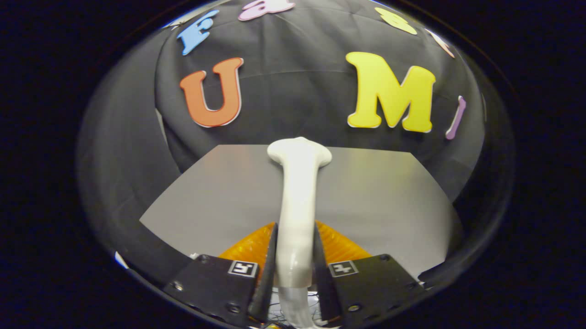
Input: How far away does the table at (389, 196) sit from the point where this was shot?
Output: Roughly 17.7 centimetres.
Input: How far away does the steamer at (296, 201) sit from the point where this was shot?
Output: Roughly 15.0 centimetres.
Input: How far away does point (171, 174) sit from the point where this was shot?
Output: Roughly 52.6 centimetres.
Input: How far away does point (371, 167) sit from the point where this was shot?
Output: Roughly 24.6 centimetres.
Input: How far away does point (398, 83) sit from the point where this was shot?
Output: Roughly 30.5 centimetres.
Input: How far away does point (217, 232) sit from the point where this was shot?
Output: Roughly 12.7 centimetres.
